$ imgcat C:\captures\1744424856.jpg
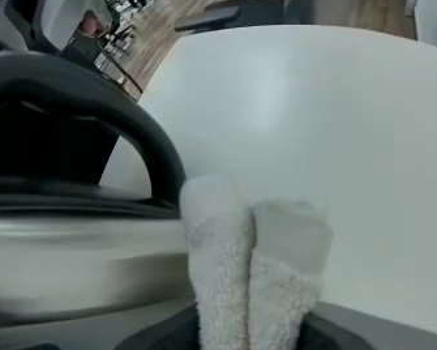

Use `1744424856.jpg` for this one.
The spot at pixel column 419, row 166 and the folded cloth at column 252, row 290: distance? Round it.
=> 0.16m.
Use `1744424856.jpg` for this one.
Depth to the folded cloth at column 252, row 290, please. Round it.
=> 0.07m.
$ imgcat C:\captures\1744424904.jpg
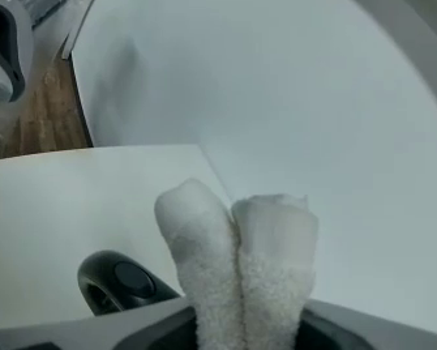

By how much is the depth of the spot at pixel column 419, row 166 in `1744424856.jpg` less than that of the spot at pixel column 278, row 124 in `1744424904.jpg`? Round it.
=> 0.33m.
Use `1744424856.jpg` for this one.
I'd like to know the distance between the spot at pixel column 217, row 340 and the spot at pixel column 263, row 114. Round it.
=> 0.20m.
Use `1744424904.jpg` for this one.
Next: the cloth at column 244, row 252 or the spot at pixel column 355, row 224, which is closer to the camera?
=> The cloth at column 244, row 252.
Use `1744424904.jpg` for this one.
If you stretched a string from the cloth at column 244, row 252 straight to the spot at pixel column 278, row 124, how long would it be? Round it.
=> 0.41m.
